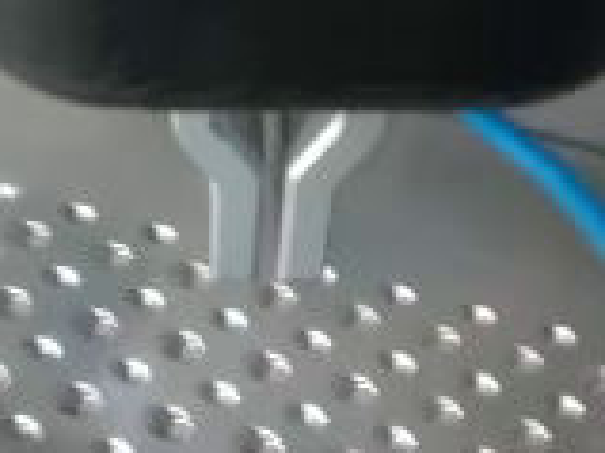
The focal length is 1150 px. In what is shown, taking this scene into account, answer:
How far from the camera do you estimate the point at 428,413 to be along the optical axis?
0.266 m

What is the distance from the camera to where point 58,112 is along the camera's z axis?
0.959 ft

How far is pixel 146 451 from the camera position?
240 millimetres

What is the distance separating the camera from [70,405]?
0.242m

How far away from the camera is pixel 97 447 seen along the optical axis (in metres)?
0.238

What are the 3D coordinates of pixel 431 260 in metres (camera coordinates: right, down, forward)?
(0.032, 0.008, 0.296)

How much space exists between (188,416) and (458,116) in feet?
0.425

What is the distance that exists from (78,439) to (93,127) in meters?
0.089

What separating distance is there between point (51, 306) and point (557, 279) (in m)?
0.129

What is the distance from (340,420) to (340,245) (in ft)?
0.163

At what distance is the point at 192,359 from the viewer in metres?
0.259

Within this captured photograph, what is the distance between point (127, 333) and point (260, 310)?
3.3 centimetres

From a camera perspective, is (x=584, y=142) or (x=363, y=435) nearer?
(x=363, y=435)

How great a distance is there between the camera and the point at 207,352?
0.260 m

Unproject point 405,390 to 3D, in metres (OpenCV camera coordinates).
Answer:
(0.023, 0.037, 0.268)

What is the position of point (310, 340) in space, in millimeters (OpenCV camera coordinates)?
(2, 26, 272)

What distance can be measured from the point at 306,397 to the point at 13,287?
0.230 feet

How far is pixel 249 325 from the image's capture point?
267mm

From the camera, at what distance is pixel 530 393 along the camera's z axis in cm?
27.8
